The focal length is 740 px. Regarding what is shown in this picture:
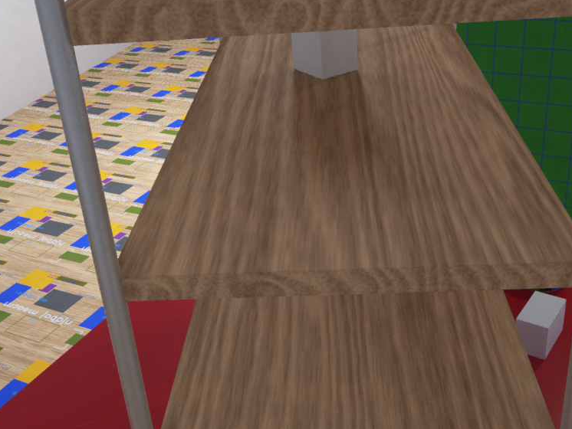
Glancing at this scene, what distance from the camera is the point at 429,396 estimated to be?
502 millimetres

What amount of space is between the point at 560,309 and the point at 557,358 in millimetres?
65

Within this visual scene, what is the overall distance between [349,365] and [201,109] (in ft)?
0.81

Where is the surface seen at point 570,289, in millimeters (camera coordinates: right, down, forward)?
(426, 113, 1111)

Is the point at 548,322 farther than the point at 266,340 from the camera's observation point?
Yes

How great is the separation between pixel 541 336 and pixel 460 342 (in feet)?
1.52

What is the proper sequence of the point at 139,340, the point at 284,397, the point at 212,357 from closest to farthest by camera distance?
the point at 284,397 < the point at 212,357 < the point at 139,340

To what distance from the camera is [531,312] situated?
0.98 m

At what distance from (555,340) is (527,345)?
51 millimetres

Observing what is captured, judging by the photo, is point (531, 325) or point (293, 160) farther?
point (531, 325)

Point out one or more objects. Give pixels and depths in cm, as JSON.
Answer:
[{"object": "block", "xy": [540, 323], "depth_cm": 96.2}]

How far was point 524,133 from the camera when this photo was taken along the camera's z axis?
1.49 meters

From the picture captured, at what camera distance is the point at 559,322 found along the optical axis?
100.1 cm

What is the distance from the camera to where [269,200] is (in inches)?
18.31

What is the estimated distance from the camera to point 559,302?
1.00 meters

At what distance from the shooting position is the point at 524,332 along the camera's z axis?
0.98m

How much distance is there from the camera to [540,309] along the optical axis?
990mm

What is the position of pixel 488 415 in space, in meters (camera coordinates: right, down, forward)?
(0.132, 0.131, 0.483)
